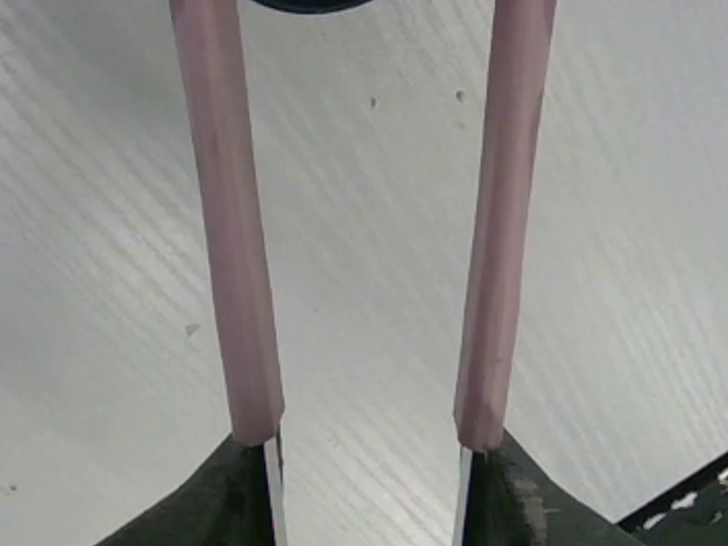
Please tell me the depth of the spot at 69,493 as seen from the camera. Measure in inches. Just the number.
9.1

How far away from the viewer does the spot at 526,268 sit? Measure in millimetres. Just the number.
234

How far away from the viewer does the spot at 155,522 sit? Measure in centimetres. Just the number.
9.5

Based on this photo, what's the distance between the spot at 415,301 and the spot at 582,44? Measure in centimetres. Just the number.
7.5

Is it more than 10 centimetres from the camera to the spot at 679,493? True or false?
True

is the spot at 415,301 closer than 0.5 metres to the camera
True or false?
True

